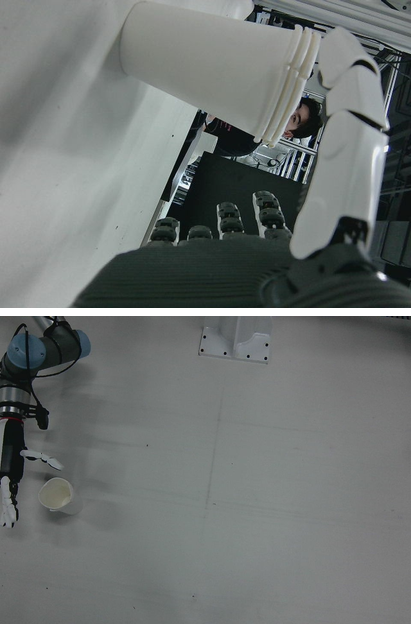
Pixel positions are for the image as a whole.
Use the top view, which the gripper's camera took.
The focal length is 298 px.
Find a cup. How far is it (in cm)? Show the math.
Location: (206, 65)
Edges: (124, 23), (301, 93)
Span in pixels = √((301 - 124)² + (93 - 23)²) = 190 px
True span ≈ 11.8 cm
Distance from the camera = focal length · true span / span in pixels = 298 · 11.8 / 190 = 18.5 cm
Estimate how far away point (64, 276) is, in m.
0.24
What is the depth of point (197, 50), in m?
0.17
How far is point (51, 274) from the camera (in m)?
0.22
